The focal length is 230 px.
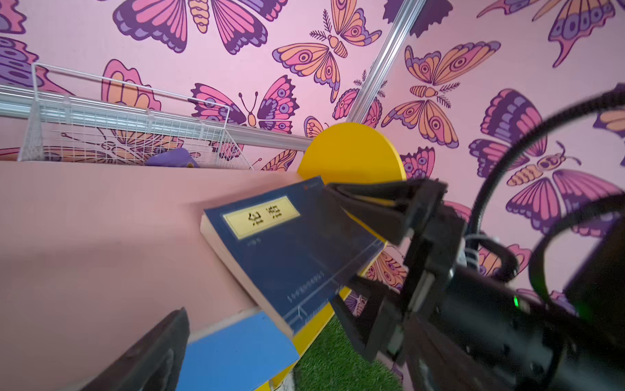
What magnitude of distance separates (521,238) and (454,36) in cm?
44.1

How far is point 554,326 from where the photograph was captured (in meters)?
0.139

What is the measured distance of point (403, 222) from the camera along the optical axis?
13.9 cm

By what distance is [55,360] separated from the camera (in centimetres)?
11.4

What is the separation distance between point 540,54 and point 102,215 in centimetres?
72.6

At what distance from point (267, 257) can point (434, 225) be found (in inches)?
5.41

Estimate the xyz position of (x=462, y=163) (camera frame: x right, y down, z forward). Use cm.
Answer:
(34.4, -7.1, 55.8)

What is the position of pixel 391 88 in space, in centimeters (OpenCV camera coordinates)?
(21.9, -28.3, 66.4)

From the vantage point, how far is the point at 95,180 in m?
0.211

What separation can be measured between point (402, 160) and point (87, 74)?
672 millimetres

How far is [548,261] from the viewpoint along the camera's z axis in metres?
0.469

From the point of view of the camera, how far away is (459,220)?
16.7 centimetres

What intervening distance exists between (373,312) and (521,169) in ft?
1.561

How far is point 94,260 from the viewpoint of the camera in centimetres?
15.9

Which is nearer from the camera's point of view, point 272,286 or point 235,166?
point 272,286

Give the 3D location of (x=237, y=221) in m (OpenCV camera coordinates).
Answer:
(-0.076, 0.024, 0.225)

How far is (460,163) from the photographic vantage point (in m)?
0.560

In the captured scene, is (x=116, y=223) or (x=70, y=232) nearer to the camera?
(x=70, y=232)

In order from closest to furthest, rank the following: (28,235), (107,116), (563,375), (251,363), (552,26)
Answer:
(563,375)
(28,235)
(107,116)
(251,363)
(552,26)

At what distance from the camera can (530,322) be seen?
0.141m

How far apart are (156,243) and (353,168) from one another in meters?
0.261

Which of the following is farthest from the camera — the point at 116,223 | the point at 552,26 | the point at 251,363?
the point at 552,26

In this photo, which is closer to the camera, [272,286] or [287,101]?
[272,286]
